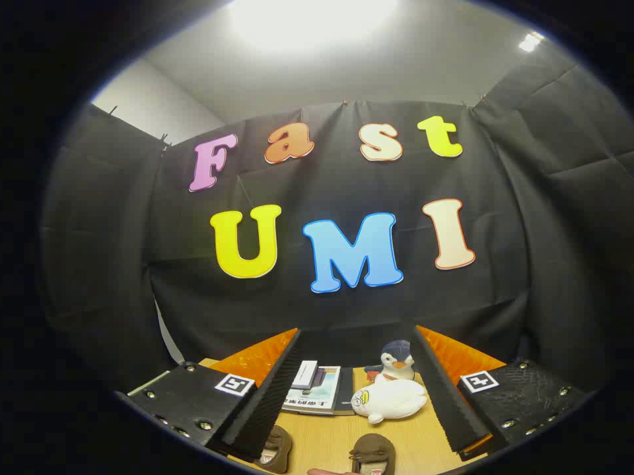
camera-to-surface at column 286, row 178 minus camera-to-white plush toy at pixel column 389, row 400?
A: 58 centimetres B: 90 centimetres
A
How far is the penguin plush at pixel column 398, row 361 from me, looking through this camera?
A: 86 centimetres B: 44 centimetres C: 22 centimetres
B
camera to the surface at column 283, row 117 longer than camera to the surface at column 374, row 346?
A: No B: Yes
B
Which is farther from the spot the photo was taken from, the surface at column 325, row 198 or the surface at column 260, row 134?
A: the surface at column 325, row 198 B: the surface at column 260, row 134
B
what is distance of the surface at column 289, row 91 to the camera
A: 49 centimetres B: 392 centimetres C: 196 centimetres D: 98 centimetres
C
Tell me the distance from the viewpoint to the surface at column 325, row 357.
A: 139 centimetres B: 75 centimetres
B
